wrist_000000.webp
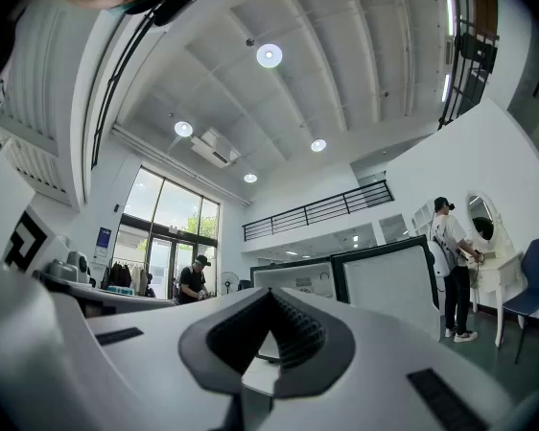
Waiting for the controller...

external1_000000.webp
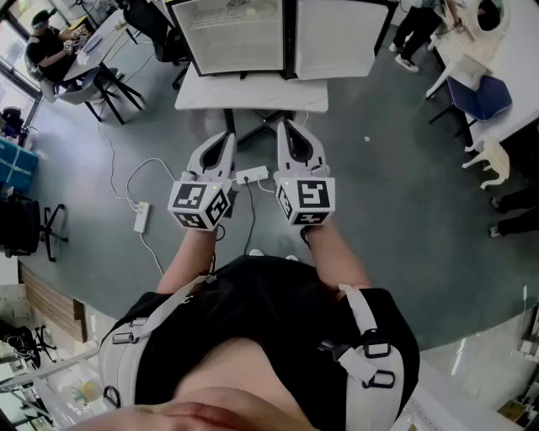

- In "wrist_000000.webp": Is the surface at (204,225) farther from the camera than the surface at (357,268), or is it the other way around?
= surface at (204,225)
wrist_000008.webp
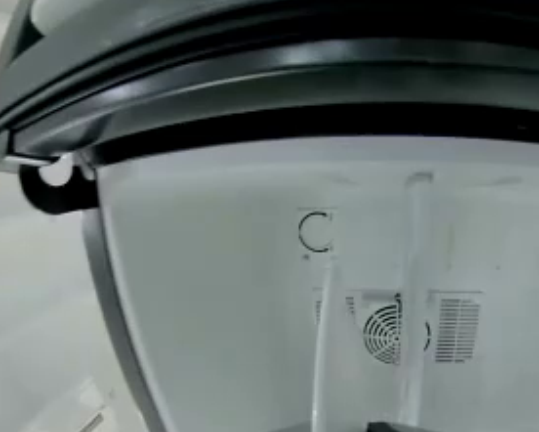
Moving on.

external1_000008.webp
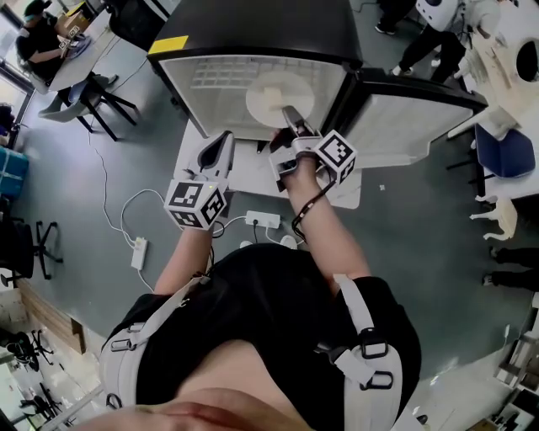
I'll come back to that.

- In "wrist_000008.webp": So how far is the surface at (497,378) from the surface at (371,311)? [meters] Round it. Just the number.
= 0.2
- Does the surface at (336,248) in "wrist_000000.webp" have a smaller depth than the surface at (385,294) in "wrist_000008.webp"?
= no
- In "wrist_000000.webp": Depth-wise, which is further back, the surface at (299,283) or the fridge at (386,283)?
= surface at (299,283)
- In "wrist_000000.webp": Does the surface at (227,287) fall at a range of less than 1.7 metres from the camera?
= no
